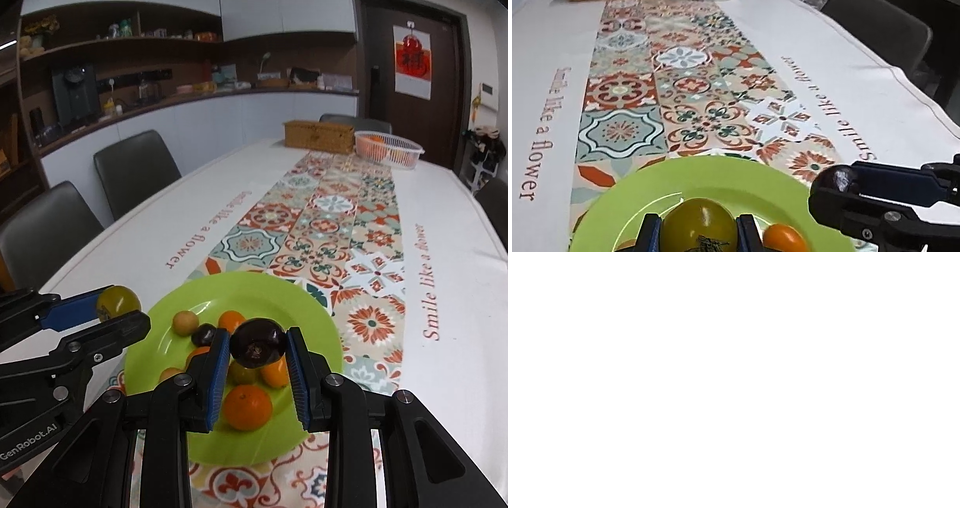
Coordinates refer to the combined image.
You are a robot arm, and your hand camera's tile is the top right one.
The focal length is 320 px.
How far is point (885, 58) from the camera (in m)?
0.60
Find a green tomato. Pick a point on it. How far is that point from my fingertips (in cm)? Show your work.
Where the fingertips would meet: pixel (697, 224), depth: about 13.1 cm
Green tomato: pixel (700, 236), depth: about 10.1 cm
Ahead = object depth - fingertip depth = 10.1 - 13.1 = -3.0 cm
Right of the fingertips: about 0.1 cm
Down from the fingertips: about -0.4 cm
Distance = sqrt(ahead^2 + right^2 + down^2) = sqrt((-3.0)^2 + 0.1^2 + (-0.4)^2) = 3.0 cm
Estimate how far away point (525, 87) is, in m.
0.43
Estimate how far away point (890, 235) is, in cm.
9.9
